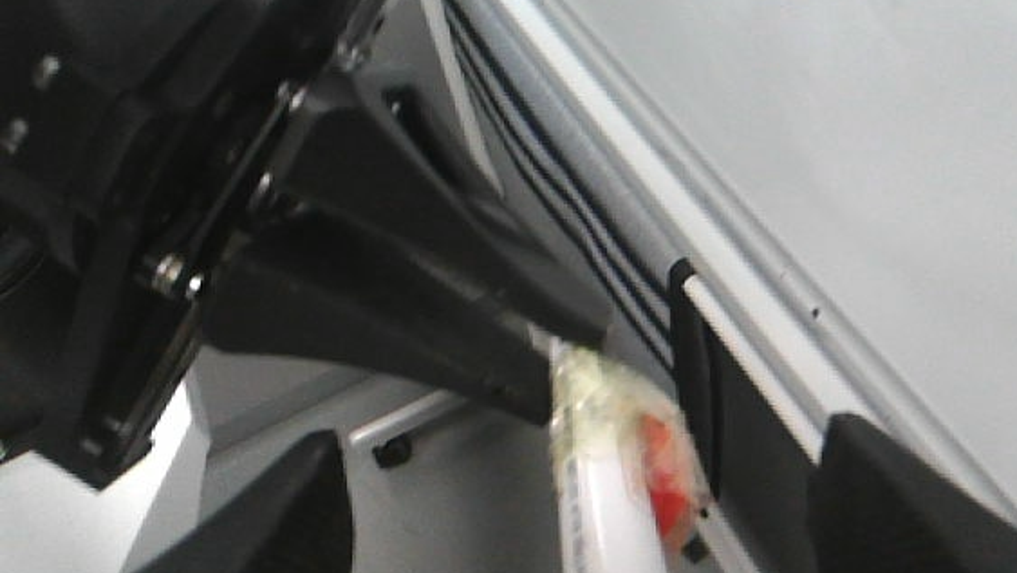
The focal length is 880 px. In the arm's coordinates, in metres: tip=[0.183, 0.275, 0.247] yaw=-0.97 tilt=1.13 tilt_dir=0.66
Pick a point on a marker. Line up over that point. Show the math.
Marker: pixel (613, 555)
Spot straight below the gripper: (596, 511)
Error right in the picture ≈ 0.002 m
Error up in the picture ≈ -0.008 m
Picture right, in the arm's axes = (cos(yaw), sin(yaw)) = (cos(-0.97), sin(-0.97)) = (0.565, -0.825)
Picture up, in the arm's axes = (-sin(yaw), cos(yaw)) = (0.825, 0.565)
Move = error right × picture right + error up × picture up = 0.002 × (0.565, -0.825) + (-0.008) × (0.825, 0.565) = (-0.005, -0.006) m
Goal = tip + move = (0.183, 0.275) + (-0.005, -0.006) = (0.178, 0.269) m
Length of the move = √((-0.005)² + (-0.006)²) = 0.008 m
Lined up before the move (within 0.02 m)? 0.008 < 0.02, so yes
